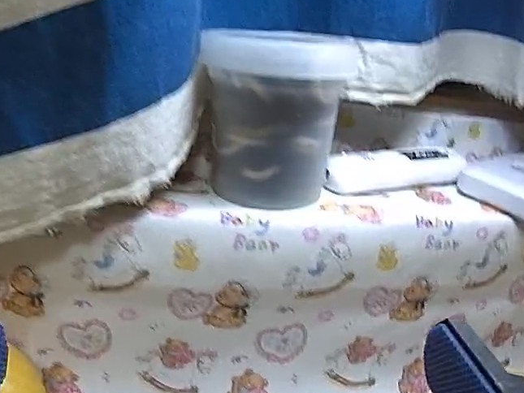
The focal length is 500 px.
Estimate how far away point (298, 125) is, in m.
0.300
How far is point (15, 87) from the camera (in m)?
0.238
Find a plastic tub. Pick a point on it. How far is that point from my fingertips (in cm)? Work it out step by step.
Where the fingertips would meet: pixel (210, 304), depth ~ 13.1 cm
Plastic tub: pixel (275, 84), depth ~ 28.6 cm
Forward = object depth - fingertip depth = 28.6 - 13.1 = 15.5 cm
Right of the fingertips ~ 3.7 cm
Down from the fingertips ~ -8.7 cm
Distance = sqrt(forward**2 + right**2 + down**2) = sqrt(15.5**2 + 3.7**2 + (-8.7)**2) = 18.2 cm
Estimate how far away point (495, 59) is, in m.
0.387
